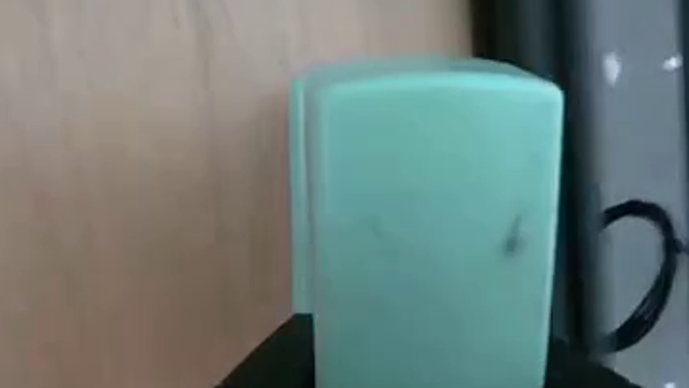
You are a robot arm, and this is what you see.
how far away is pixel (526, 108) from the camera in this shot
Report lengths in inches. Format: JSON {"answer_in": 2.7}
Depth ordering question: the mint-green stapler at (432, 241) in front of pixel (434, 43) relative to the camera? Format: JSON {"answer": true}
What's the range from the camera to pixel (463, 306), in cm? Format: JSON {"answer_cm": 7.2}
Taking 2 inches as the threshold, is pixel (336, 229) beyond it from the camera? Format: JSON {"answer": true}
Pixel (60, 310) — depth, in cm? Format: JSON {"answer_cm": 11.3}
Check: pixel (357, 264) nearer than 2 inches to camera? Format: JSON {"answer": false}
